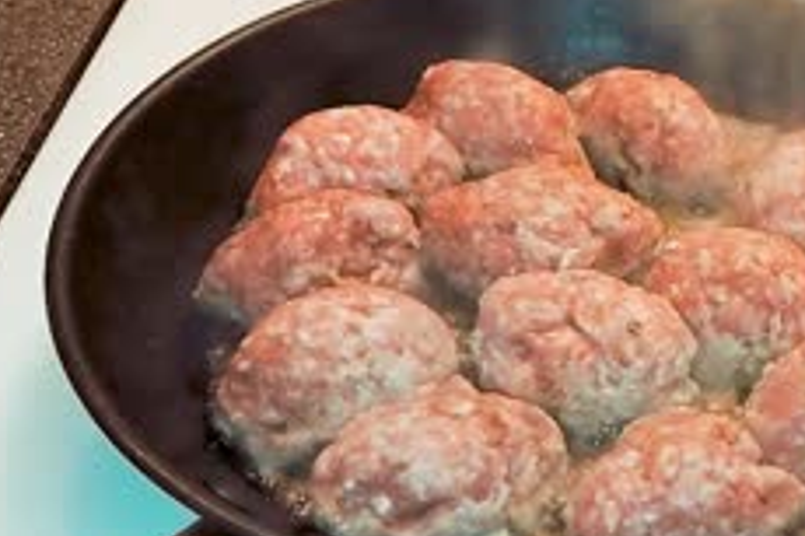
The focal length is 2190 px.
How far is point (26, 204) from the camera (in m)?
0.683
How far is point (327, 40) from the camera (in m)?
0.708
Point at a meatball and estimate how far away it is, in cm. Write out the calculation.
Position in the image: (439, 474)
Endpoints: (306, 492), (565, 457)
Span in the image = sqrt((565 - 306)**2 + (492 - 457)**2) = 261 px
Real span ~ 6.6 cm
Depth = focal length * real span / span in the image = 2190 * 6.6 / 261 = 55.4 cm
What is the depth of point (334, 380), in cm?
58.0
